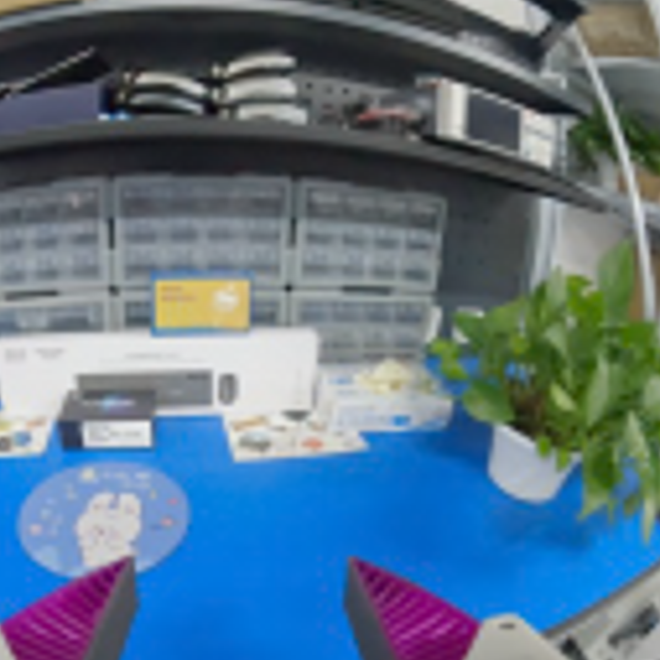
point <283, 402> z-depth (inches)	29.6
estimated depth of point <59, 496> (inches)	18.5
distance point <335, 314> to point <59, 496> (inches)	20.9
